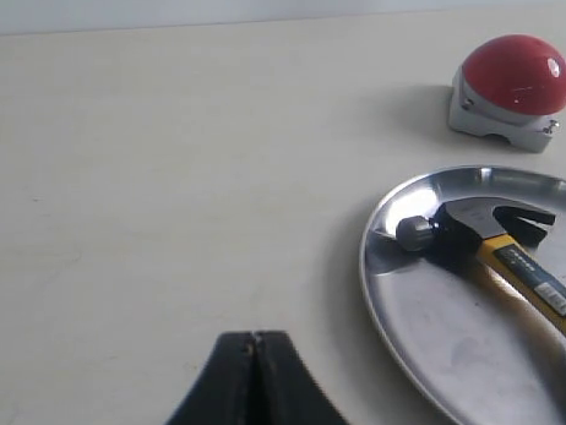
[INFO] depth reading for pixel (118, 76) (centimetres): 52.7
[INFO] pixel (272, 200) camera depth (centimetres): 44.1
[INFO] pixel (266, 103) distance from viewpoint (centimetres): 53.3
[INFO] pixel (163, 311) camera distance (centimetres): 35.2
[INFO] camera depth of pixel (34, 254) (centimetres): 36.8
[INFO] pixel (375, 167) distance from pixel (118, 76) (centimetres): 23.8
[INFO] distance camera to pixel (375, 167) (centimetres): 49.0
[INFO] depth reading for pixel (486, 103) (centimetres): 53.7
